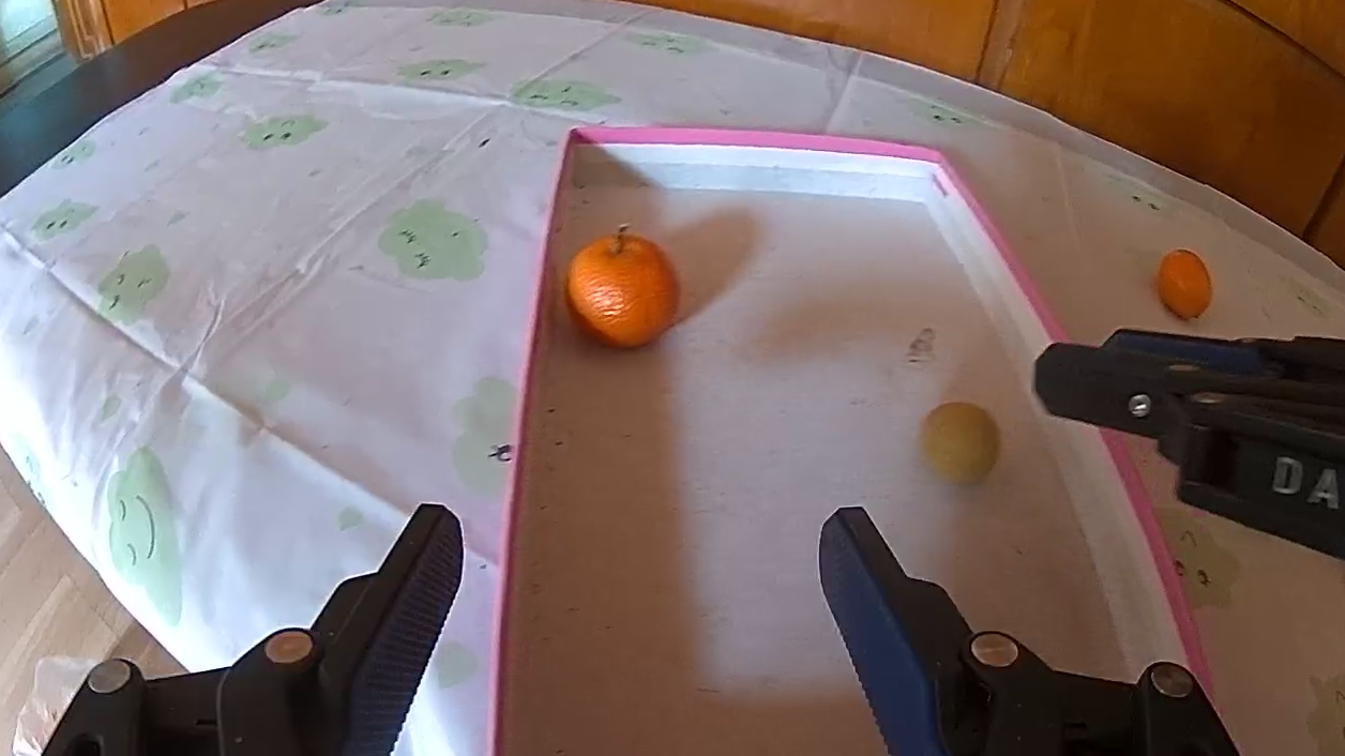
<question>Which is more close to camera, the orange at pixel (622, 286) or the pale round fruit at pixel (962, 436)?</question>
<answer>the pale round fruit</answer>
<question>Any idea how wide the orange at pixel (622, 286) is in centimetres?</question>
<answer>around 3.7 centimeters</answer>
